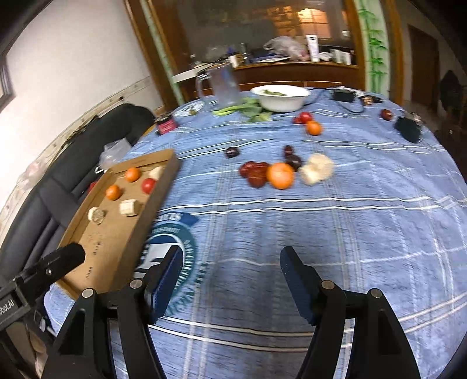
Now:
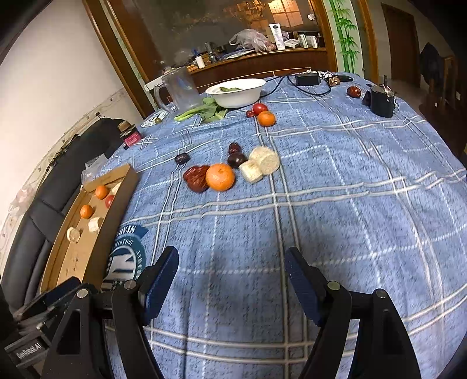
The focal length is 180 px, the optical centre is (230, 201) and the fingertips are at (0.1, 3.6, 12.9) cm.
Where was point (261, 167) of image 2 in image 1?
[320, 172]
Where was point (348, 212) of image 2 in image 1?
[389, 221]
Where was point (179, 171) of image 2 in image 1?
[230, 164]
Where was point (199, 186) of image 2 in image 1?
[260, 181]
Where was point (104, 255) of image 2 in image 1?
[141, 242]
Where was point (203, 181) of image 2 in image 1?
[264, 177]
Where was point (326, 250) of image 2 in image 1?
[374, 250]
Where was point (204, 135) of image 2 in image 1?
[252, 133]
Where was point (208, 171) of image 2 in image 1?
[270, 168]
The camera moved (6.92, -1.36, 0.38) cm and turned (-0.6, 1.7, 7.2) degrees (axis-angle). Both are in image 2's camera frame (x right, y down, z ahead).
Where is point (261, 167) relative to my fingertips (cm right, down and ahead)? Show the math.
In image 1: (320, 172)
Lens distortion: too large to triangulate
Estimated depth: about 21.2 cm
Right of the camera = (x - centre x) * depth / focal length = (261 - 230) * 21.2 / 180 = 3.7 cm
Down from the camera = (y - centre y) * depth / focal length = (167 - 201) * 21.2 / 180 = -4.0 cm
Offset = (right, down, depth) - fingertips = (3.7, -4.0, 21.2) - (0.1, 3.6, 12.9) = (3.6, -7.6, 8.3) cm
Is that point where the fingertips would close? no
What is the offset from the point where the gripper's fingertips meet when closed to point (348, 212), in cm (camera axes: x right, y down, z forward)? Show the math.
In image 1: (389, 221)
Lens distortion: too large to triangulate
Estimated depth: about 15.5 cm
Right of the camera: about 12.1 cm
Down from the camera: about 1.2 cm
Offset = (right, down, depth) - fingertips = (12.1, 1.2, 15.5) - (0.1, 3.6, 12.9) = (12.0, -2.4, 2.6) cm
Is that point where the fingertips would close? no
